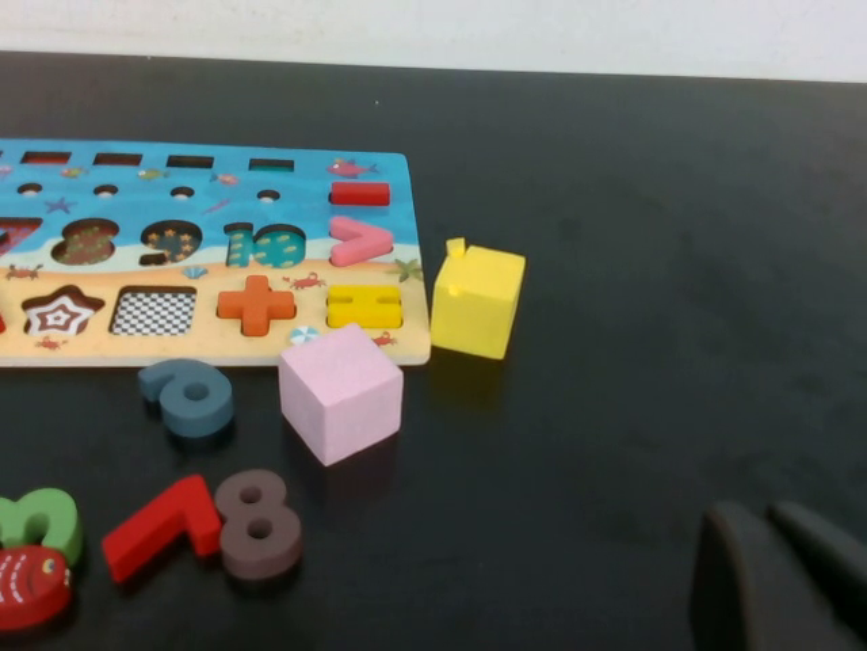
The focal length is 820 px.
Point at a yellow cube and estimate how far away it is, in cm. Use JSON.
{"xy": [477, 290], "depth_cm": 31.7}
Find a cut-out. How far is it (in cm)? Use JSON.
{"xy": [149, 311], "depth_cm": 33.2}
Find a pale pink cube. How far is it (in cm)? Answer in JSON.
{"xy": [342, 385], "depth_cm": 26.8}
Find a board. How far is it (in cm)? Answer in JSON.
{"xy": [128, 236], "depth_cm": 37.0}
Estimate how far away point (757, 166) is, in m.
0.48
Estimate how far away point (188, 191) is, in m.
0.41
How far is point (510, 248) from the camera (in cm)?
39.4
